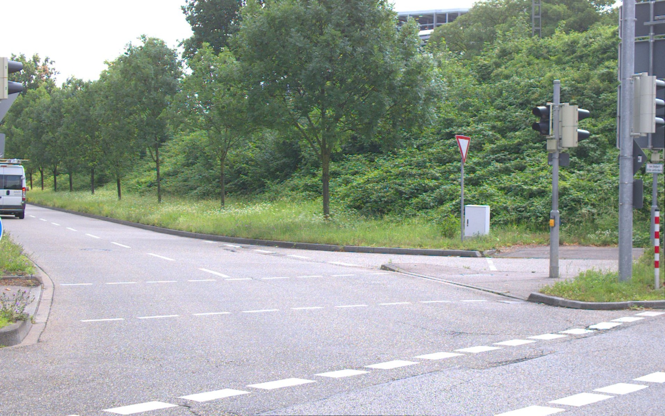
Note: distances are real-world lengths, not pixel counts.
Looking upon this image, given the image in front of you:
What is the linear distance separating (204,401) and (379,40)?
29678 millimetres

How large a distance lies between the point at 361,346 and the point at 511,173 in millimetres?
27229

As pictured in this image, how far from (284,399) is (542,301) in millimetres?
8600

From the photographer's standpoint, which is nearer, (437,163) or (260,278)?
(260,278)

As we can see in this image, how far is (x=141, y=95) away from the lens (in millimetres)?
65751

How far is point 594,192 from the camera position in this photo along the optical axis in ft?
113

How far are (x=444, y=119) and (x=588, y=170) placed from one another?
1173 cm

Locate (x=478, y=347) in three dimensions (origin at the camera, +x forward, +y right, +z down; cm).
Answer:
(1172, 146, 141)

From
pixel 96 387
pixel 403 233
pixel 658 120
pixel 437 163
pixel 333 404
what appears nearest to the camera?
pixel 333 404

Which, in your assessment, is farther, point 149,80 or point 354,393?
point 149,80

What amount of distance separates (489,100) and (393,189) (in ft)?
23.8

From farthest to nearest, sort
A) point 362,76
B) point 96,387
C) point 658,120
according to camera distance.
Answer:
point 362,76
point 658,120
point 96,387

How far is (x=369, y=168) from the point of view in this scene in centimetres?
4883

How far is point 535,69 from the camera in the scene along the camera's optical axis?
144ft

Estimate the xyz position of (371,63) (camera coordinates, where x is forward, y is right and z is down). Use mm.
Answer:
(36866, 1281, -4337)

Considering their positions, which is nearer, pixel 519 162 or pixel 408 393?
pixel 408 393

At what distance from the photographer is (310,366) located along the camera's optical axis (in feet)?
33.8

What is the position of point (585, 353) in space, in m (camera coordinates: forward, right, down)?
(11.33, 2.44, 1.41)

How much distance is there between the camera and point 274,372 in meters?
10.0

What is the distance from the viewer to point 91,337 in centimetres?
1218

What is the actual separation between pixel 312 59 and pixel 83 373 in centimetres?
3124

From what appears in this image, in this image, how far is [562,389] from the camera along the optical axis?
9207 mm

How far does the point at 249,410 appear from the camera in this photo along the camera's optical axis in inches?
326
